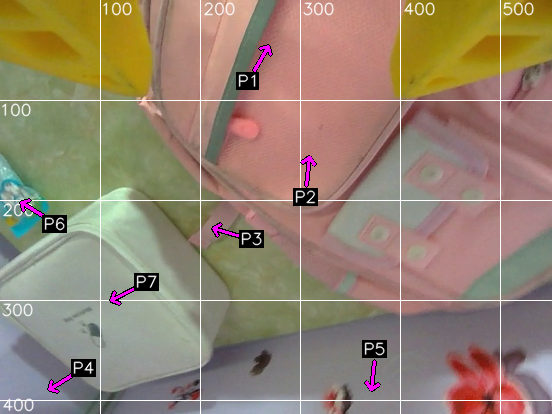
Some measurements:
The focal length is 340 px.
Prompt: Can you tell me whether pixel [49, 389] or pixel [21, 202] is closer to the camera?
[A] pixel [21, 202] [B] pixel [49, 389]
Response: [A] pixel [21, 202]

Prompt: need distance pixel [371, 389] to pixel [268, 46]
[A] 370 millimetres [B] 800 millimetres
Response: [A] 370 millimetres

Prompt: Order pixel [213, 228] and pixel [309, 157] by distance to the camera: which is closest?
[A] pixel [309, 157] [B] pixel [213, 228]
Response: [A] pixel [309, 157]

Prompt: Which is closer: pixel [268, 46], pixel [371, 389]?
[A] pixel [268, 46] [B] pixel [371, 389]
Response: [A] pixel [268, 46]

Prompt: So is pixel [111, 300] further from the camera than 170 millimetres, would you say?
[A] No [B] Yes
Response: [B] Yes

